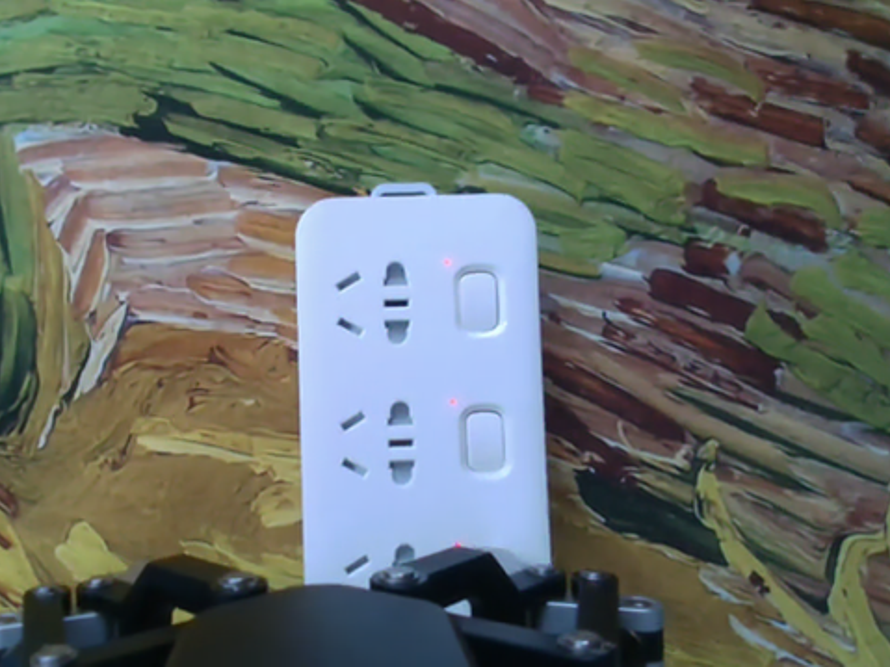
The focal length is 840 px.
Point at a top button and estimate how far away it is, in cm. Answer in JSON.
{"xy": [478, 283], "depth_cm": 25.4}
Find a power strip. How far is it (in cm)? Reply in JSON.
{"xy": [415, 259], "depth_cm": 25.4}
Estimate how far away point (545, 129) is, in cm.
28.3
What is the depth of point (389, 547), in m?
0.25
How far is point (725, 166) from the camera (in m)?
0.28
